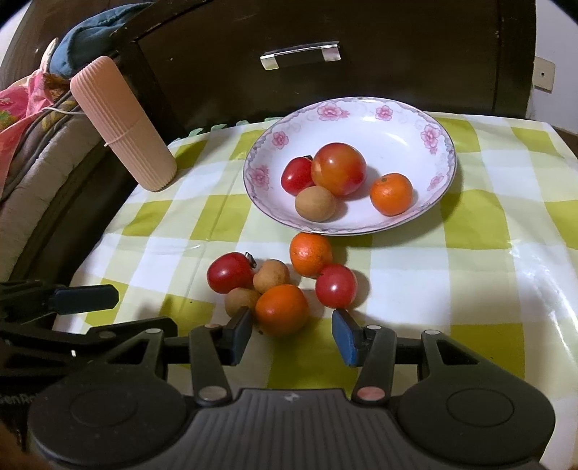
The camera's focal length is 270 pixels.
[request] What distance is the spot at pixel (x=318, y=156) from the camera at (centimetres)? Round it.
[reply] 20 cm
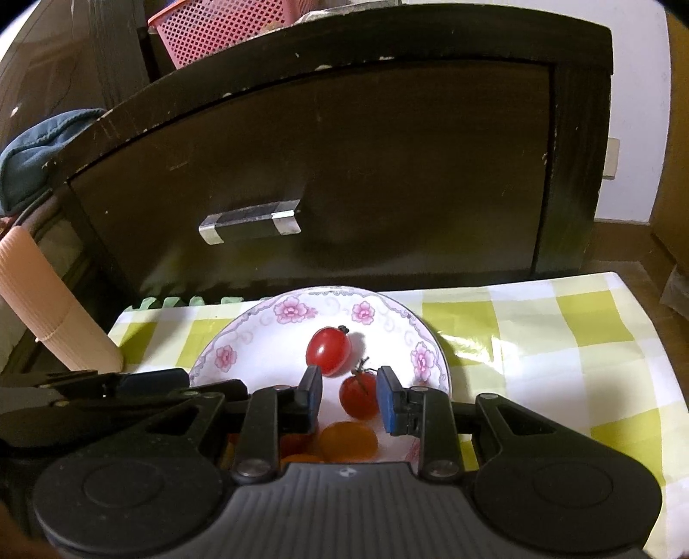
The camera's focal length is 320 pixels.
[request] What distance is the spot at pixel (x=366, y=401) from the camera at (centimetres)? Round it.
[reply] 19 cm
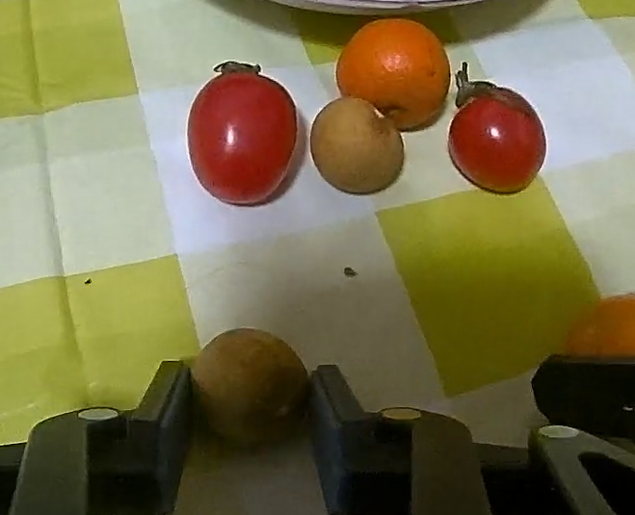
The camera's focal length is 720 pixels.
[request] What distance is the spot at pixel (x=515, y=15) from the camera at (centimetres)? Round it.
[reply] 25 cm
